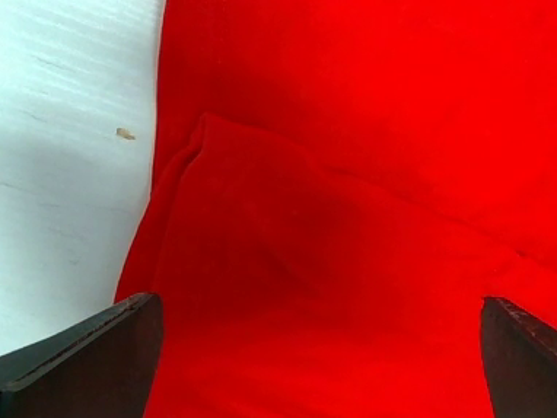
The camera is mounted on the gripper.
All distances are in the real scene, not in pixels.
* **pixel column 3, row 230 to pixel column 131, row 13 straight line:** 9.1 centimeters
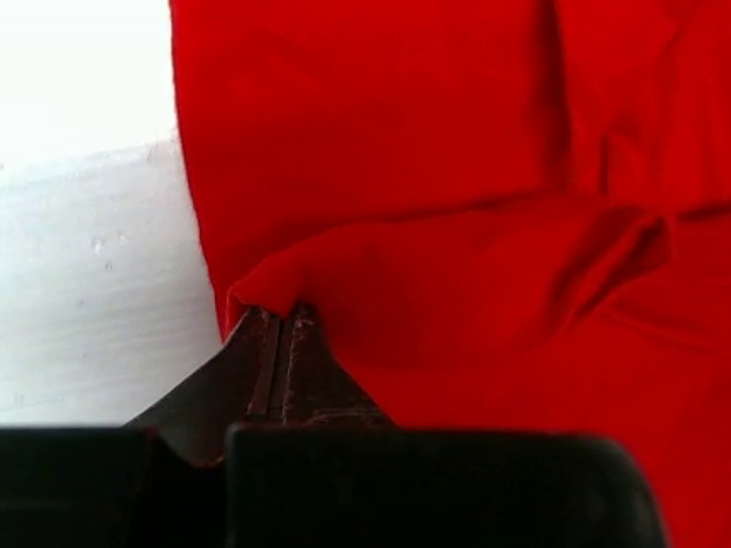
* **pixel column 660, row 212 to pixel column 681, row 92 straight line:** 3.6 centimeters
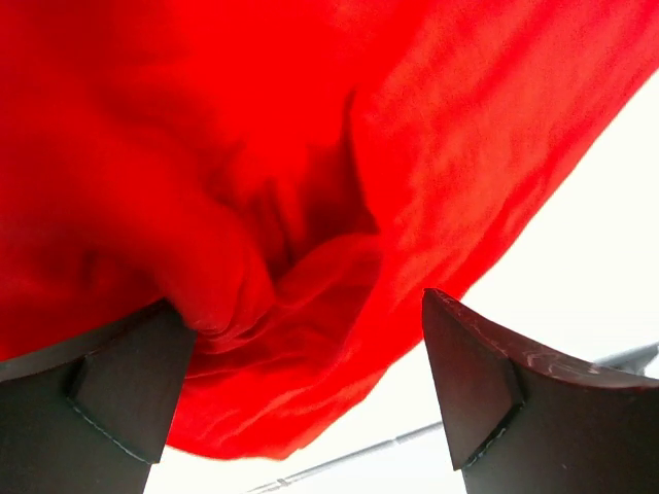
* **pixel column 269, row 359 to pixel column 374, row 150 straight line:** 9.5 centimeters
